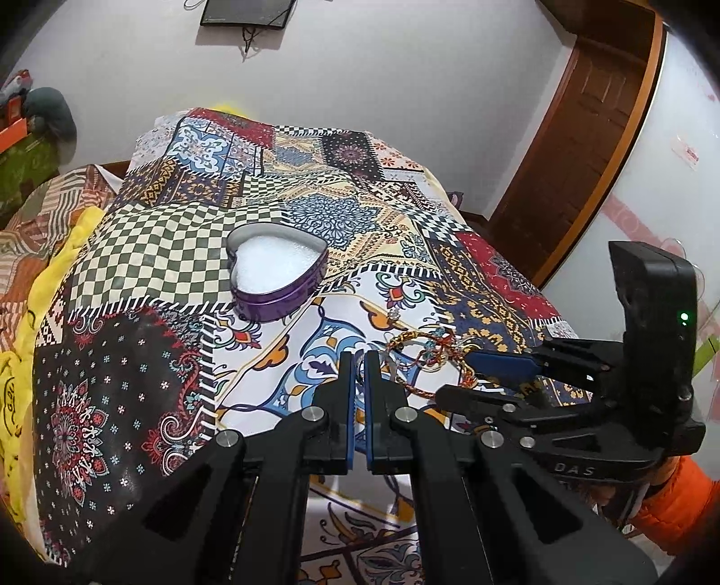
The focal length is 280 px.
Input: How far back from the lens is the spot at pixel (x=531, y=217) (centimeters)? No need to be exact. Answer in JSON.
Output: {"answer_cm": 171}
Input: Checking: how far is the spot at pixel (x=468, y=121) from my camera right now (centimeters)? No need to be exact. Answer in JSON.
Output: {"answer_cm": 148}
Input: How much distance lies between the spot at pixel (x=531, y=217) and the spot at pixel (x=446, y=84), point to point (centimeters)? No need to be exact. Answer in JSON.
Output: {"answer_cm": 111}
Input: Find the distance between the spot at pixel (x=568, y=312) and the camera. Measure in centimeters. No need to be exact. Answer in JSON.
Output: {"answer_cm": 101}
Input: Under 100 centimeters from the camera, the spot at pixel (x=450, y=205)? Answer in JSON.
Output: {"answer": true}
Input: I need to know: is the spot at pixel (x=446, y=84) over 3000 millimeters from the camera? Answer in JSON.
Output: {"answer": false}
